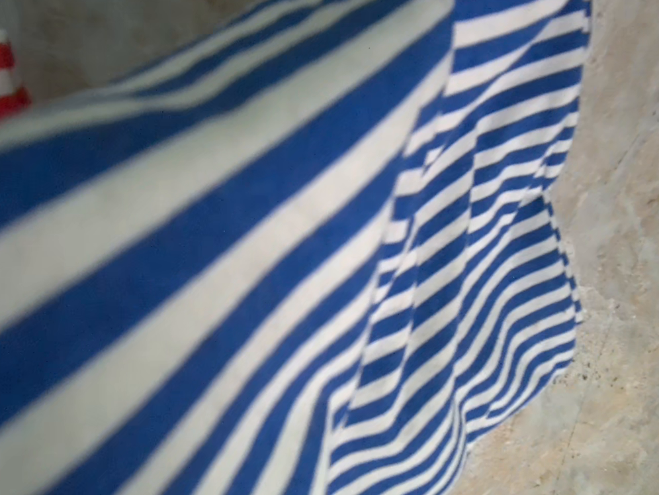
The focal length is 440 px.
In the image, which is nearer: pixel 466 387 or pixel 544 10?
pixel 544 10

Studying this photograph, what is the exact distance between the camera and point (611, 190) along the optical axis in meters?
0.227

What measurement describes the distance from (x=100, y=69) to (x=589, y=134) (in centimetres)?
19.1

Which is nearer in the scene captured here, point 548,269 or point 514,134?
point 514,134

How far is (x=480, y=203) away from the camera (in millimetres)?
154

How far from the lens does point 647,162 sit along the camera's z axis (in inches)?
9.16

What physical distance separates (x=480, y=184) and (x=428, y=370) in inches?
2.24

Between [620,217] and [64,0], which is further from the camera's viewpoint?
[620,217]

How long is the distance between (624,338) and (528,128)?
171 millimetres

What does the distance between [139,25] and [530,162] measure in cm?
12.7

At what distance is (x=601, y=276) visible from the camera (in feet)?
0.802

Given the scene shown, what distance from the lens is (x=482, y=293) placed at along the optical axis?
0.569ft

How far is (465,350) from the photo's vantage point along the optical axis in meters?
0.176

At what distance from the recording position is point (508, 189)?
6.35 inches

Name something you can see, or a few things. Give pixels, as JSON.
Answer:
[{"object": "navy cloth", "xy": [102, 323]}]

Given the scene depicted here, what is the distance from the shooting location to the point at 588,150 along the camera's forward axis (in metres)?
0.212

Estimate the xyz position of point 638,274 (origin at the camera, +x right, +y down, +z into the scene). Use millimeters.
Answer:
(152, 14, 257)

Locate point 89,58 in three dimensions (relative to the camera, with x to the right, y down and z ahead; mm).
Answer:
(-65, -48, 114)
